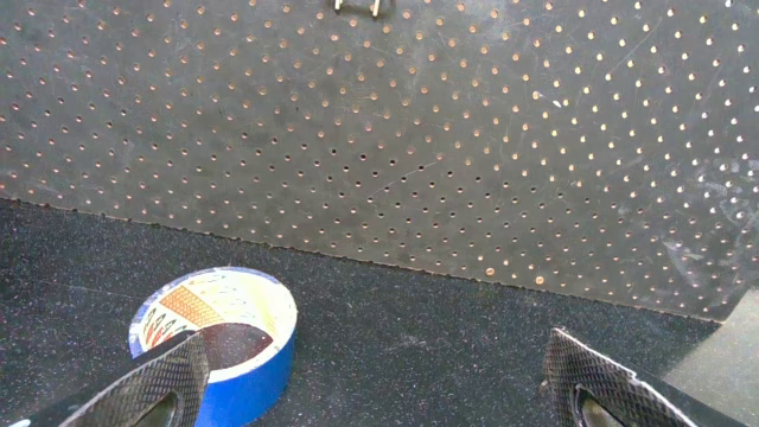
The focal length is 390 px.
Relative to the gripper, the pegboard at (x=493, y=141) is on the right.
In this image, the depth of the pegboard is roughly thirty-three centimetres.
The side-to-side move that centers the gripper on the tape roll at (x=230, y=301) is ten centimetres to the left.
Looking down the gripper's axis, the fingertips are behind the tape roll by thirteen centimetres.
